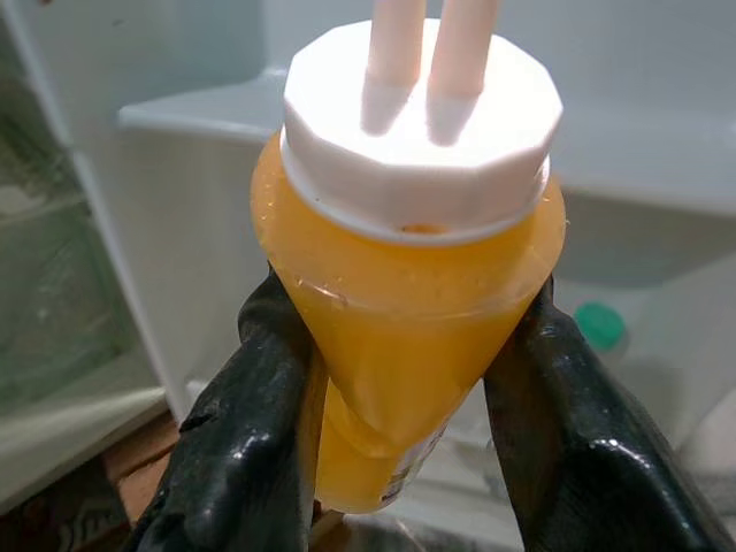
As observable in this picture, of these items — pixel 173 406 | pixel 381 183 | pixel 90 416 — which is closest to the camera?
pixel 381 183

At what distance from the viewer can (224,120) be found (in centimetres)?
22.1

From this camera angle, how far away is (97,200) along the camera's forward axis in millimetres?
253

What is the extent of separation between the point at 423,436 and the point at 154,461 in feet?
1.824

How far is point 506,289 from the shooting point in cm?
6.2

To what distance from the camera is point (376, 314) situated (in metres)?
0.059

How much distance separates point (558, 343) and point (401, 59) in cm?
4.4

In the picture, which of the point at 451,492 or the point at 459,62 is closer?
the point at 459,62

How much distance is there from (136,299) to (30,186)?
21.7 centimetres

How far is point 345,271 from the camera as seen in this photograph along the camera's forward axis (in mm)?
60

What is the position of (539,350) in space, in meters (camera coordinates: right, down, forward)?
(0.024, 0.011, 0.066)

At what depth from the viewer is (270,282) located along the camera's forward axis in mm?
76

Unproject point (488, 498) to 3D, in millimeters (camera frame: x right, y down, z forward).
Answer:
(94, 178, 360)

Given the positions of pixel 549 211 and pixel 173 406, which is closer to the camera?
pixel 549 211

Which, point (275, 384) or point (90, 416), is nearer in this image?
point (275, 384)

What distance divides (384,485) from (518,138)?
0.313ft

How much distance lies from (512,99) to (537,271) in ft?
0.077

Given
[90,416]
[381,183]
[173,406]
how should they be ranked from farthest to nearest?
[90,416] → [173,406] → [381,183]

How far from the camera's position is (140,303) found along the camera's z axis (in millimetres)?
305

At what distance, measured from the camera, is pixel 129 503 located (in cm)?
50.4

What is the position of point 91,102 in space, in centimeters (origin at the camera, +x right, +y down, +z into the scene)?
(-13.4, -8.1, 22.6)

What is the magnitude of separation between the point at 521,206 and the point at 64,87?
0.779 ft

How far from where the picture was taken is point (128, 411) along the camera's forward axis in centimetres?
53.2
